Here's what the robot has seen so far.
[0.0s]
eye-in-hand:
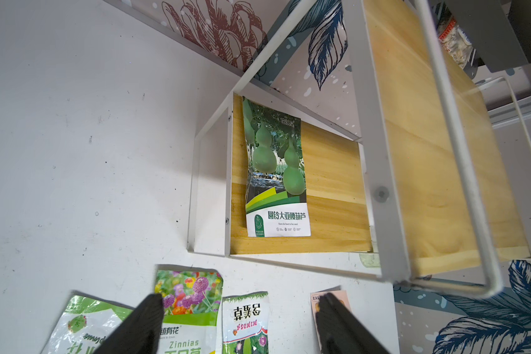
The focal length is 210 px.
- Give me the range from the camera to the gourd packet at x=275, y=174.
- roughly 29.1cm
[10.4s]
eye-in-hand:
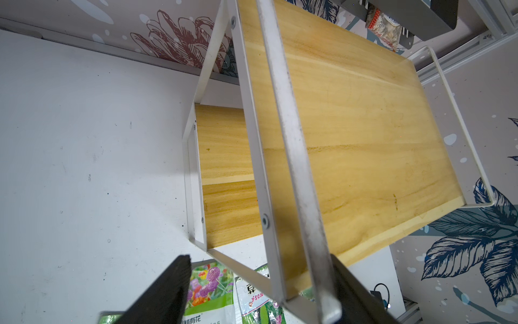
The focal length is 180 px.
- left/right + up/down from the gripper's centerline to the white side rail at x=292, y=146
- right: 1.6cm / up: 5.6cm
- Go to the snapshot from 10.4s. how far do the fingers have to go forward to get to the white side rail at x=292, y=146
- roughly 1.3cm
